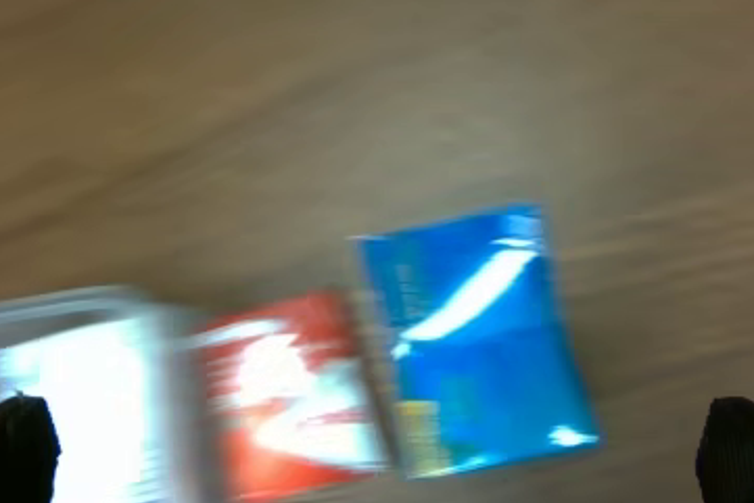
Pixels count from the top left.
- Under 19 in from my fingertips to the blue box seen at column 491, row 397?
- Yes
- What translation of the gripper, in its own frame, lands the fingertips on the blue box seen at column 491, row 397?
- Right 2.1 in, down 5.5 in and forward 6.5 in
